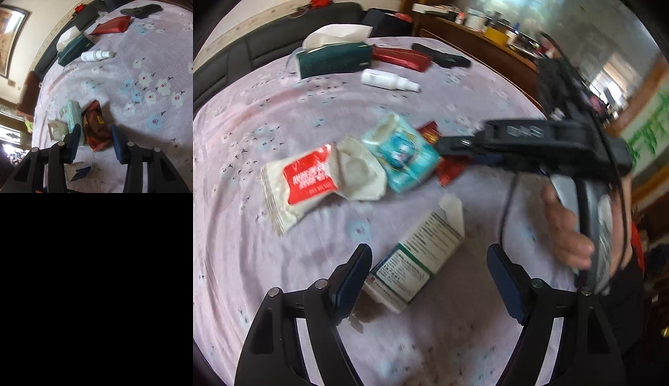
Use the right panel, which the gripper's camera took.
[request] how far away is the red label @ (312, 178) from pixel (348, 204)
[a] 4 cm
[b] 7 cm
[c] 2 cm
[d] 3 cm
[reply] a
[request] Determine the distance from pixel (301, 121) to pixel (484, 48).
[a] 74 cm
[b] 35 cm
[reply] a
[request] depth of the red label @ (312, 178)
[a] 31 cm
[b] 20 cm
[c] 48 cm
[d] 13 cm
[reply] d
